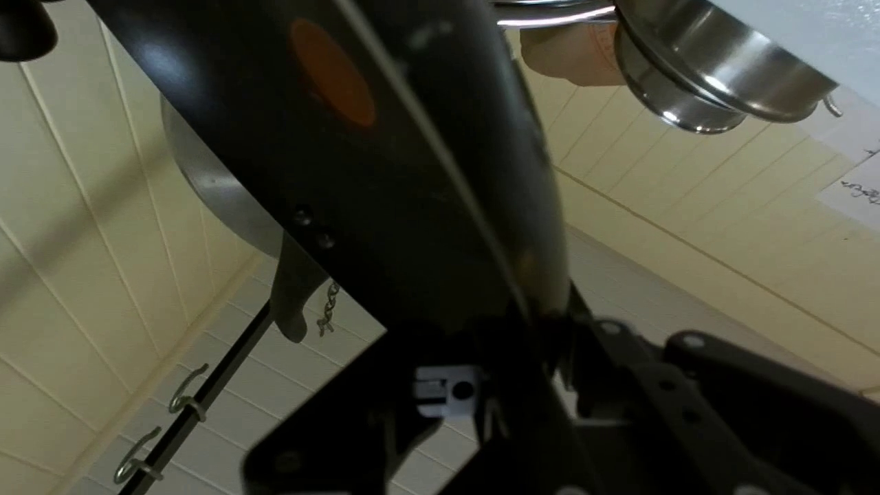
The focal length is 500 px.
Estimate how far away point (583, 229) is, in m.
1.638
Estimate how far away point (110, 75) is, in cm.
50.2
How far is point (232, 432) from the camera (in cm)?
103.9
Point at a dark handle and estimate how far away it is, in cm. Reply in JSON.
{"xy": [29, 36], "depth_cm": 31.6}
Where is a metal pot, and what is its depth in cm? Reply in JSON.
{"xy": [704, 117], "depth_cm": 56.3}
